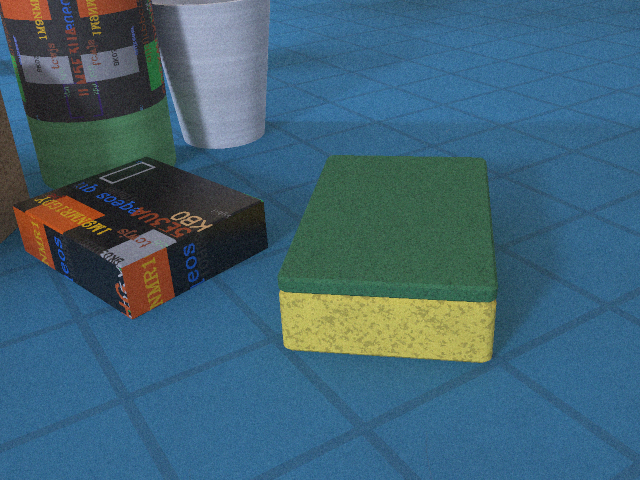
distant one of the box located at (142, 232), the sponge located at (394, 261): the box
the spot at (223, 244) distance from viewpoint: 292 mm
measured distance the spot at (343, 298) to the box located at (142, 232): 95 mm
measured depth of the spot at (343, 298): 232 mm
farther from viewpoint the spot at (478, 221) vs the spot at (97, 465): the spot at (478, 221)
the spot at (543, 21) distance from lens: 694 mm
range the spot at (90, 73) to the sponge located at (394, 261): 199 mm
